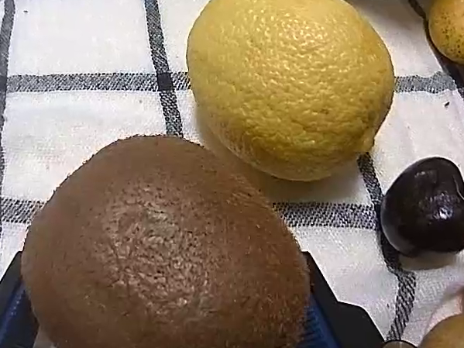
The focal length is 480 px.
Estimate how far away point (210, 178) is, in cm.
9.2
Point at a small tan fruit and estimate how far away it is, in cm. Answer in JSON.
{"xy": [462, 345], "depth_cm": 9.3}
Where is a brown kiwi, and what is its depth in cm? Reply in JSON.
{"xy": [164, 279], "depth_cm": 7.8}
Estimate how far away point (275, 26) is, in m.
0.11
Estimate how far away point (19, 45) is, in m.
0.18
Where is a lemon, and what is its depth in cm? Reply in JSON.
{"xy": [288, 77], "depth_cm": 10.8}
